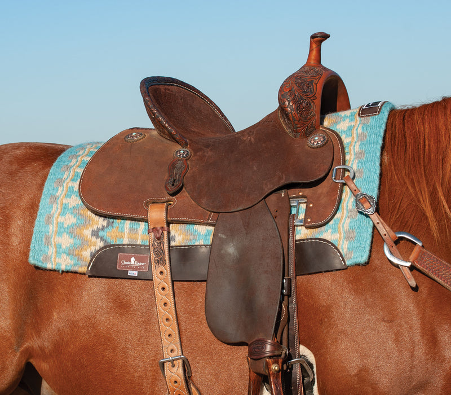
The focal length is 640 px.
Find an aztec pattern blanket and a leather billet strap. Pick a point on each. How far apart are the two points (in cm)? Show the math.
Aztec pattern blanket: pixel (96, 232), depth ≈ 149.8 cm
Leather billet strap: pixel (379, 225), depth ≈ 133.1 cm
Gap across the image ≈ 62.6 cm
Depth gap = 149.8 − 133.1 = 16.7 cm
Straight-line distance = √(gap across the image² + depth gap²) = √(62.6² + 16.7²) = 64.8 cm
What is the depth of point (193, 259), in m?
1.429
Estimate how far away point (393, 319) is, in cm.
132.2
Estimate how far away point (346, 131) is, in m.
1.448
